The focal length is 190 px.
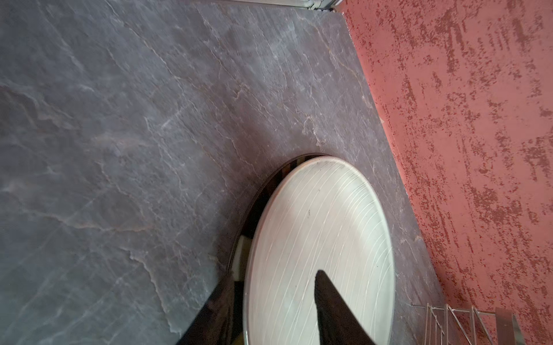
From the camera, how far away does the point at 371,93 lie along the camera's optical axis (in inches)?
15.38

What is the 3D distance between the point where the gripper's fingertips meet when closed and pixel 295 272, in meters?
0.080

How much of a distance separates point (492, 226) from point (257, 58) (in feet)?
1.557

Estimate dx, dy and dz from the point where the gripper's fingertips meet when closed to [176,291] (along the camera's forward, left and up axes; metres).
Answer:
(0.030, 0.061, -0.021)

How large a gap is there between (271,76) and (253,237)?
15.8 cm

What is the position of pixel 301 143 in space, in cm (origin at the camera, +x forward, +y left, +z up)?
(21.9, -3.1, 3.0)

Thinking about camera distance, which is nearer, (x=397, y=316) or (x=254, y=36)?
(x=254, y=36)

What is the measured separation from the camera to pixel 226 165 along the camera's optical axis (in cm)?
15.8

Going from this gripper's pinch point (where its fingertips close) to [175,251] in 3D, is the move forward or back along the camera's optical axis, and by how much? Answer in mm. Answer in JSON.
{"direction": "forward", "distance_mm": 33}

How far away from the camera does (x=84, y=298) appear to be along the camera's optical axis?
0.099 m

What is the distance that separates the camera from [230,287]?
0.281 ft

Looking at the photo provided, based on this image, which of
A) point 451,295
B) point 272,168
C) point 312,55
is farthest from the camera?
point 451,295

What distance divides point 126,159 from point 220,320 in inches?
4.08

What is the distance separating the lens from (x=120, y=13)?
0.426 ft

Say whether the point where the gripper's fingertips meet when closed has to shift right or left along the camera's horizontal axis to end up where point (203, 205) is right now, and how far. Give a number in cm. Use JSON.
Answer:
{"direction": "left", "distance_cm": 5.1}

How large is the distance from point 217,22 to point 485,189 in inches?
18.36

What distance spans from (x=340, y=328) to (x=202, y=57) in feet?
0.613

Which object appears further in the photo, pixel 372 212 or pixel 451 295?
pixel 451 295

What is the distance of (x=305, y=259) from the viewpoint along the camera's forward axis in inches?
6.88

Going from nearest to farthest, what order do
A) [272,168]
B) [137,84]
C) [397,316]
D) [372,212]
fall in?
[137,84]
[272,168]
[372,212]
[397,316]

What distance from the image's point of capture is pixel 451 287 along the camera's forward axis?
0.441 metres

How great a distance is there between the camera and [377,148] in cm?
34.1

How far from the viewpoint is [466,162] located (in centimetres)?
33.3

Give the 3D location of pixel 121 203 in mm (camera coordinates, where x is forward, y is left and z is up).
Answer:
(114, 90, -18)

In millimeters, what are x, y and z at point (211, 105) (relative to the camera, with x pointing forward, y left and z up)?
(159, 51, 51)

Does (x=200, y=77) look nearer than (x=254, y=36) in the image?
Yes

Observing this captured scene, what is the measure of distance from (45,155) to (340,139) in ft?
0.904
